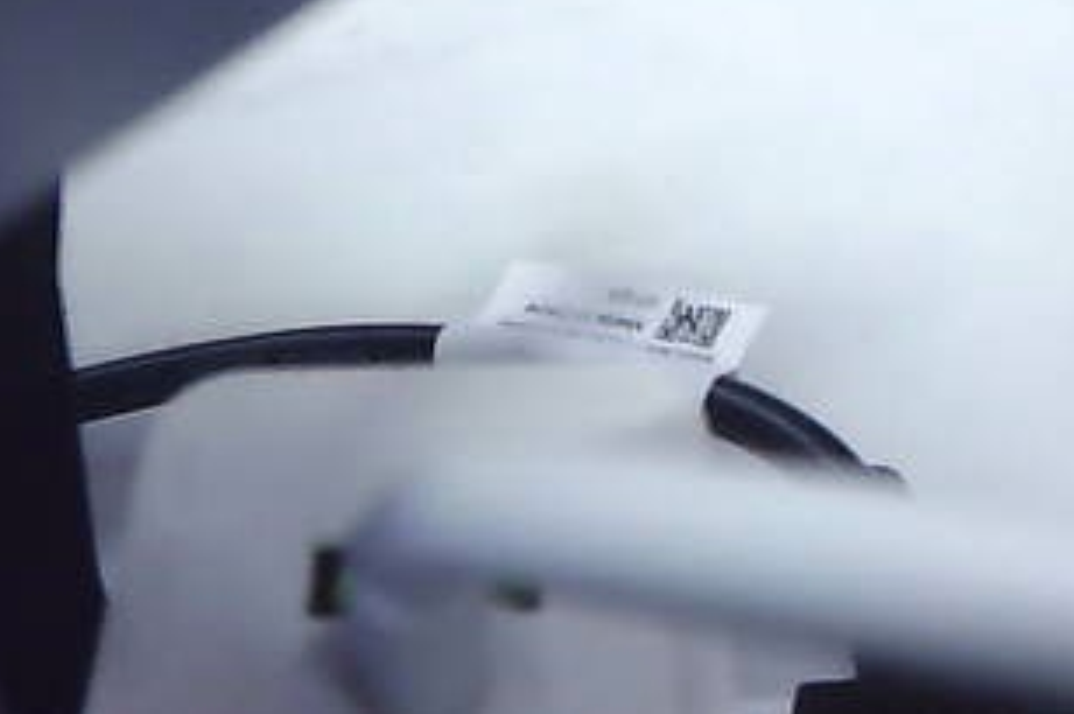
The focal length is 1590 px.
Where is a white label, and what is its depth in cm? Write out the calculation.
Pixel: (547, 313)
Endpoints: (480, 310), (759, 332)
Apparent span = √((759 - 480)² + (332 - 310)²) = 280 px
Actual span ≈ 3.5 cm
Distance = focal length · actual span / apparent span = 1590 · 3.5 / 280 = 19.9 cm
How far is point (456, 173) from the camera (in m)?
0.227
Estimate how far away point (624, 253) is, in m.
0.218
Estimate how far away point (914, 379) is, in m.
0.205
